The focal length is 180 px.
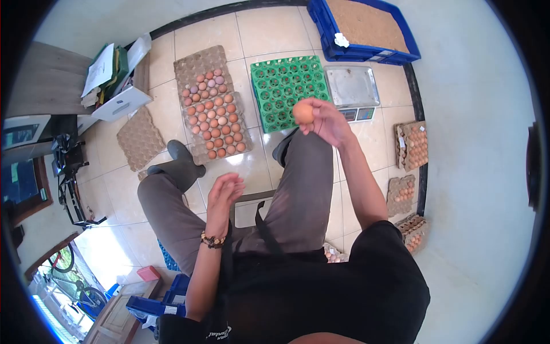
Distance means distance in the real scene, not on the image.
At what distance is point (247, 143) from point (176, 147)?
38.0 centimetres

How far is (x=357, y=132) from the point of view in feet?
3.10

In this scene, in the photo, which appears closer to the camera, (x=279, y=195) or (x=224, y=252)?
(x=224, y=252)

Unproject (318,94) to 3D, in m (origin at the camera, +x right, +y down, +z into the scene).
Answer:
(0.192, -0.287, 0.642)

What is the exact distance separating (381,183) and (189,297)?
1220mm

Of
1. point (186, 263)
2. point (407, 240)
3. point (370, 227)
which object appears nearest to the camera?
point (370, 227)

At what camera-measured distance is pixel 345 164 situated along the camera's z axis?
0.39 m

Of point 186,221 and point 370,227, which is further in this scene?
point 186,221

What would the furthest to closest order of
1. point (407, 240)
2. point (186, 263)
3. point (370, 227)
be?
point (407, 240)
point (186, 263)
point (370, 227)

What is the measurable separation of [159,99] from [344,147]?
99.1 cm

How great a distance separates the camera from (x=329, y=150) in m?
0.44

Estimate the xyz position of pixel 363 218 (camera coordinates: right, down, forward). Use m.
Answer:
(0.223, 0.124, 0.366)

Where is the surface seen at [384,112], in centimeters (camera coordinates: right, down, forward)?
(76.3, -36.2, 95.5)

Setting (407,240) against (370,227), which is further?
(407,240)

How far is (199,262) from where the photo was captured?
0.32 metres

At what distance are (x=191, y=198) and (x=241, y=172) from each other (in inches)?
13.16

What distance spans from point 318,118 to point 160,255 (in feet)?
4.14

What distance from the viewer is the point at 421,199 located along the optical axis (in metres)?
1.05

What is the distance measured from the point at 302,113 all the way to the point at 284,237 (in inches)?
11.07

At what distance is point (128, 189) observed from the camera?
2.990 feet

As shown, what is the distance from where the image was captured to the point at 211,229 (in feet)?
1.09

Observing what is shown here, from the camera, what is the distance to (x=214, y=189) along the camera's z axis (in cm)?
37.3

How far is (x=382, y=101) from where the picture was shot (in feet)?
3.16
